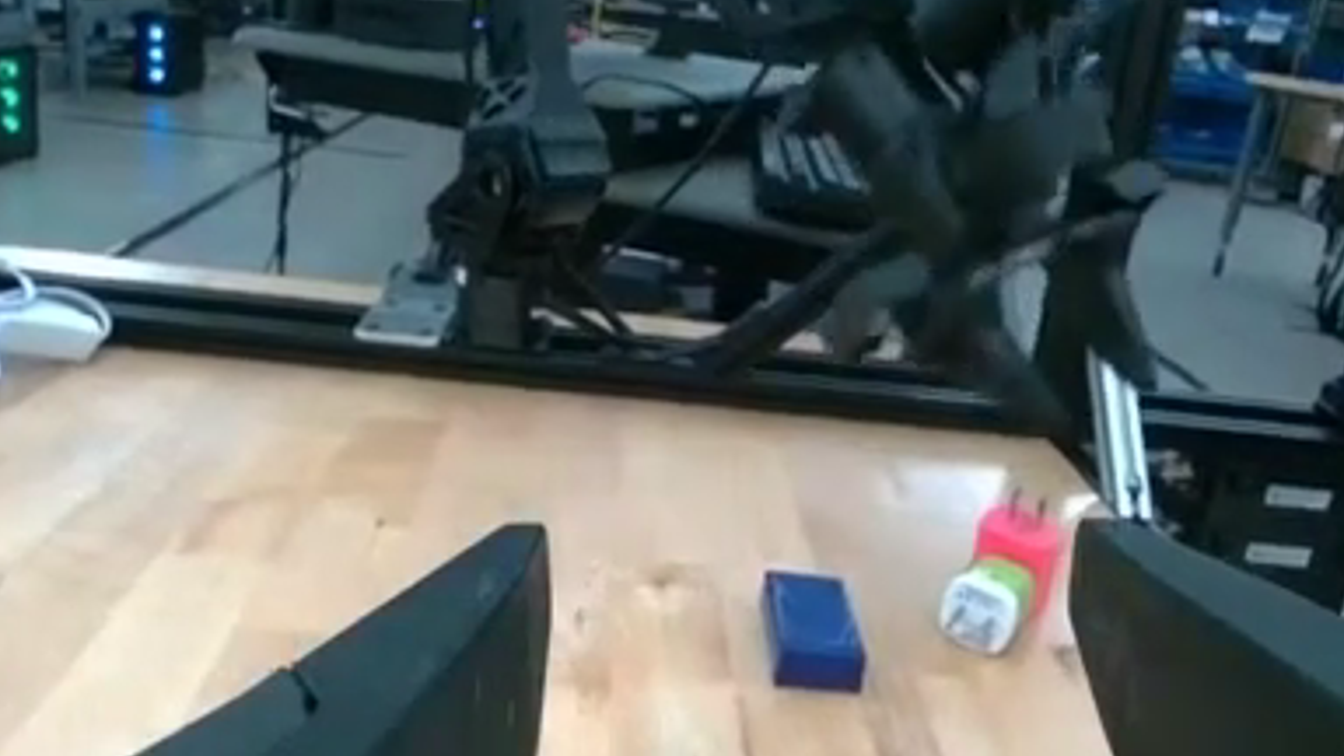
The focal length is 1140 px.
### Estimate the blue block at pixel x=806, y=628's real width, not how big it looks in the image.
Around 1.4 inches

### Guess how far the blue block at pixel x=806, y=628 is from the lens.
Around 17.4 inches

